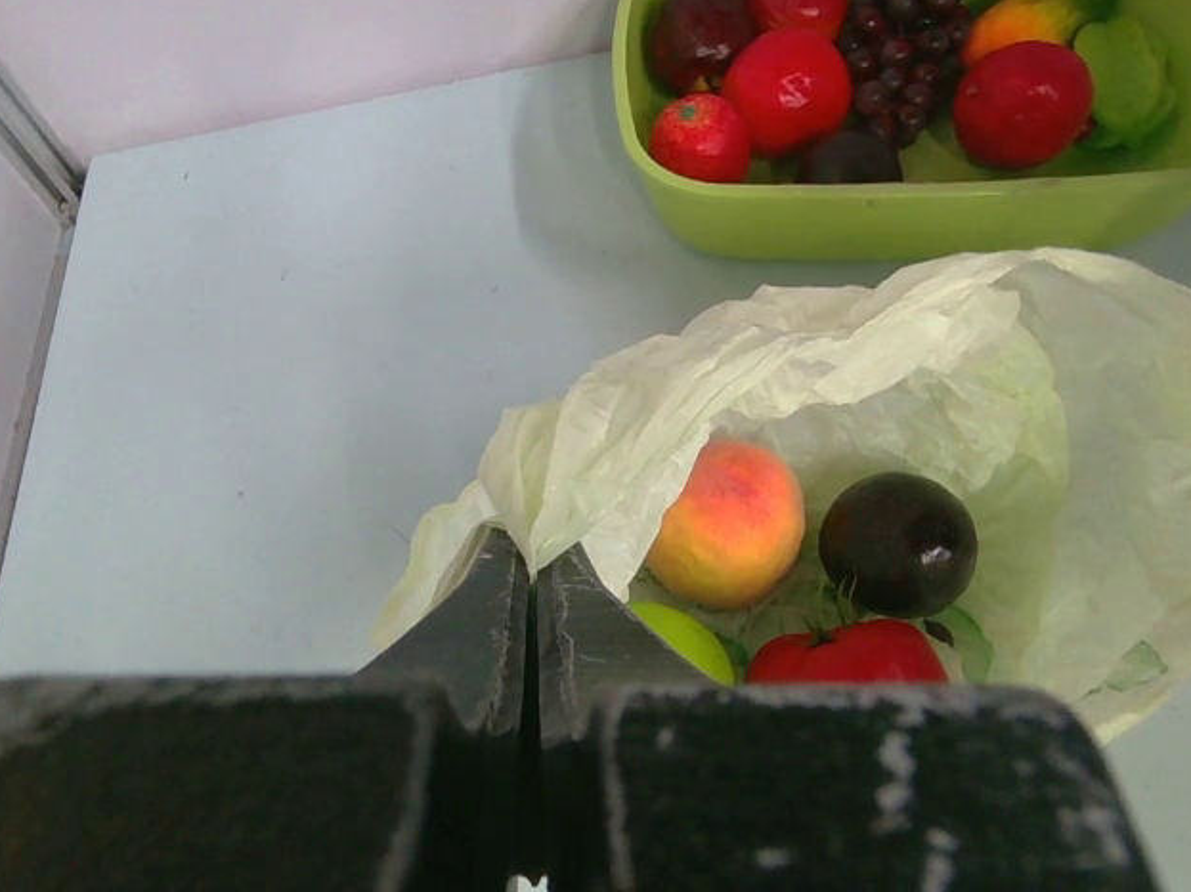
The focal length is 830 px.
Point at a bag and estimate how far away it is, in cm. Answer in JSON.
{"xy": [1021, 375], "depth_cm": 34.9}
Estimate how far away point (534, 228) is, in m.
0.56
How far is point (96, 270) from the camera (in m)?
0.59
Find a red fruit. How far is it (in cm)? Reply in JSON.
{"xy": [1021, 104], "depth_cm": 47.7}
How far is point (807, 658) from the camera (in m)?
0.33
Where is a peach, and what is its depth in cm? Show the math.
Location: (729, 537)
Edge pixels: (696, 603), (772, 453)
Size in the image = √((772 − 696)² + (603 − 453)²) = 168 px
Real size ≈ 7.6 cm
Depth = focal length × real size / size in the image = 830 × 7.6 / 168 = 37.5 cm
